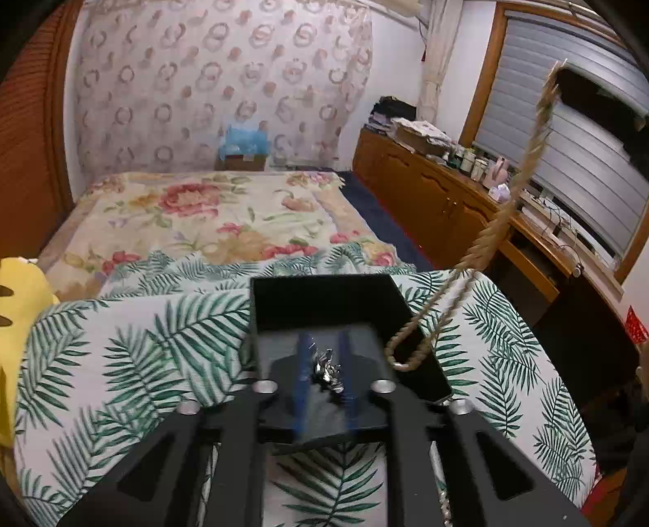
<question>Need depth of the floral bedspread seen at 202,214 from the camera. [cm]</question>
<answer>Looks like 84.3 cm.</answer>
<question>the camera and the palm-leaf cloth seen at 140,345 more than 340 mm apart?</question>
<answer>no</answer>
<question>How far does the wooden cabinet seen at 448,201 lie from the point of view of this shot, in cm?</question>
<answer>132.8 cm, roughly.</answer>
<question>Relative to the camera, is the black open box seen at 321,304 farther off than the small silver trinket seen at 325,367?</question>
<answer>yes</answer>
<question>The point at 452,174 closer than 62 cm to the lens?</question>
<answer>no</answer>
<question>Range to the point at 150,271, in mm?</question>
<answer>Its depth is about 516 mm.</answer>
